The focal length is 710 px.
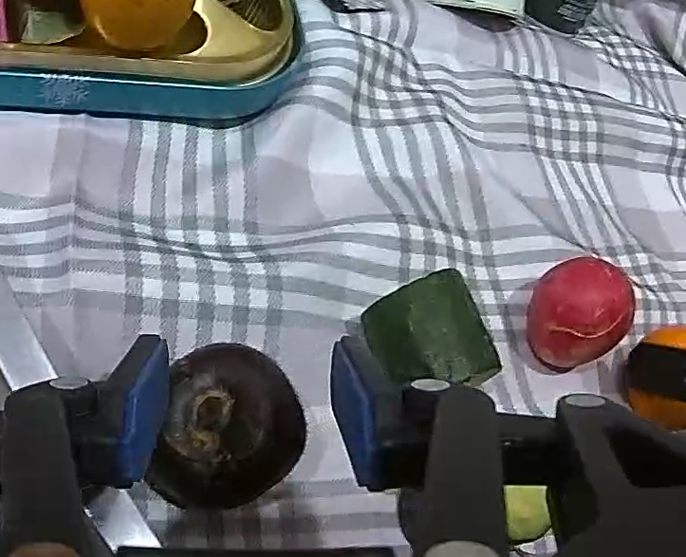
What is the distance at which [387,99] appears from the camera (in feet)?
0.979

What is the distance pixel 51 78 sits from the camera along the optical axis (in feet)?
0.687

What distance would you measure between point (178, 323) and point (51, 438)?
0.118 metres

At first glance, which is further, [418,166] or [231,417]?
[418,166]

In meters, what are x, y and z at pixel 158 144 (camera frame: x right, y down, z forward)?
(-0.063, -0.046, 0.237)

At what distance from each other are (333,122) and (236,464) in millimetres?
148

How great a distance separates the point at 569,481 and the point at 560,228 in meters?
0.229

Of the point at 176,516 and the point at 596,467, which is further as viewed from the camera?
the point at 176,516

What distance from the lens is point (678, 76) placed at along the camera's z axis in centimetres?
41.4

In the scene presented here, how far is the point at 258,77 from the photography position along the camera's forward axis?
9.59 inches

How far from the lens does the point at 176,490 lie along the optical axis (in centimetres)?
17.2

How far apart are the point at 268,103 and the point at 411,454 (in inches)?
7.20

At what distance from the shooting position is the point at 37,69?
20.7cm

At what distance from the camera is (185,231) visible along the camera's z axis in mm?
226

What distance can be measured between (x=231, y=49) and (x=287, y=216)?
0.061 m

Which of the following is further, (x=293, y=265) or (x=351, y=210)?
(x=351, y=210)

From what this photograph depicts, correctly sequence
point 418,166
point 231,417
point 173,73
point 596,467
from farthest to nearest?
point 418,166, point 173,73, point 231,417, point 596,467

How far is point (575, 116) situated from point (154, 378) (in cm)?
27.8

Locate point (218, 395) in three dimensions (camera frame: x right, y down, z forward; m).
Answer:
(-0.031, 0.030, 0.178)

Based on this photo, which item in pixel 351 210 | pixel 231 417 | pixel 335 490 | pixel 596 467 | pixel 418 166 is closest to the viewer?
pixel 596 467

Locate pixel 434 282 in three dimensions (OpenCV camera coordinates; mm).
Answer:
(28, 1, 217)

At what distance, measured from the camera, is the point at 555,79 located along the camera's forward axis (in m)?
0.363

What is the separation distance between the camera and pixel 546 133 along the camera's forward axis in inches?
12.95
